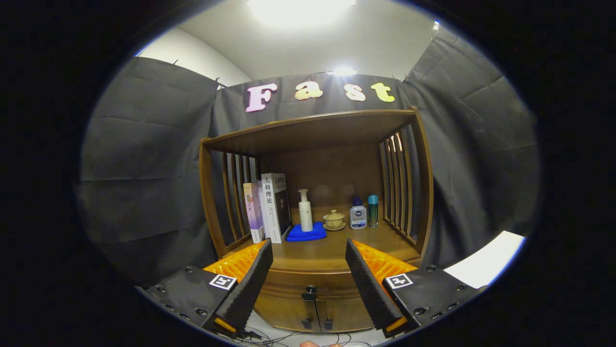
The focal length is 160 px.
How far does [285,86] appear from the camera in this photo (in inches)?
46.55

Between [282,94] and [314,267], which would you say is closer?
[314,267]

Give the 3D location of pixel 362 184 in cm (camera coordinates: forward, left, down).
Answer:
(60.8, -20.4, 2.2)

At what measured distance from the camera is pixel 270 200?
0.462m

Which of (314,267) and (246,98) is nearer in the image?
(314,267)

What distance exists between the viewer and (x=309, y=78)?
120.6cm

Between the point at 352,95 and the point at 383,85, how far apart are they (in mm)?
435

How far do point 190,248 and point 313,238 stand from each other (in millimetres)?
755

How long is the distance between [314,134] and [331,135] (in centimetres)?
5.4

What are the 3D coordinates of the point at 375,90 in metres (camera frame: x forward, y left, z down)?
(1.182, -0.603, -0.969)

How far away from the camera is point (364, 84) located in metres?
1.195

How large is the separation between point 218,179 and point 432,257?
1.571 metres

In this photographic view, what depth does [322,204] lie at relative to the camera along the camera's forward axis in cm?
63.0

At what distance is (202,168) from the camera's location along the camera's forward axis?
0.337 metres

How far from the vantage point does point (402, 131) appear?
35.3 centimetres

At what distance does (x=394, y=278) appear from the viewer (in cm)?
6.2

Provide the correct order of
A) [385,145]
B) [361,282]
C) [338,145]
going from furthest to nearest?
[338,145]
[385,145]
[361,282]
